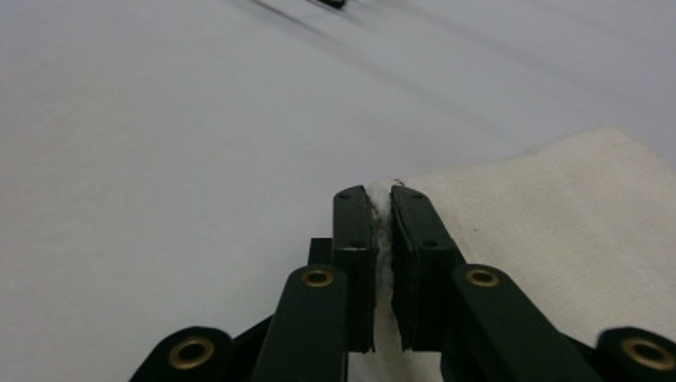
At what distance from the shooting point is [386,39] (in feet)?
0.691

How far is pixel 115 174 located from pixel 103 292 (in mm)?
50

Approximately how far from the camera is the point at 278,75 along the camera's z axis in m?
0.190

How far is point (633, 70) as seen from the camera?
0.203 m

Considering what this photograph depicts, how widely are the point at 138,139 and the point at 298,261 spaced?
9.1cm

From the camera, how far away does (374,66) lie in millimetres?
197

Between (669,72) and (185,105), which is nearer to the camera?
(185,105)

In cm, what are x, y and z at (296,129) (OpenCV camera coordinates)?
(-1.9, -2.8, 17.0)

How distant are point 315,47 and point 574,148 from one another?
13.5 cm

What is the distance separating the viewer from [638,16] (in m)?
0.234

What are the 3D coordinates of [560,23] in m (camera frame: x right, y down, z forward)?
(0.135, -0.102, 0.226)

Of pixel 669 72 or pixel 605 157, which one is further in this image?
pixel 669 72

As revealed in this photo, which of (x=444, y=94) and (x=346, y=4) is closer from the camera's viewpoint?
(x=444, y=94)

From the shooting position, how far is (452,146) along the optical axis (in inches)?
6.55

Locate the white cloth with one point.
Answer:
(576, 237)

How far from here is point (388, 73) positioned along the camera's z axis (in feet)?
0.634

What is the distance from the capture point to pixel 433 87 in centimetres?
18.9

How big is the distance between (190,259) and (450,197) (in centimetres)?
9.6
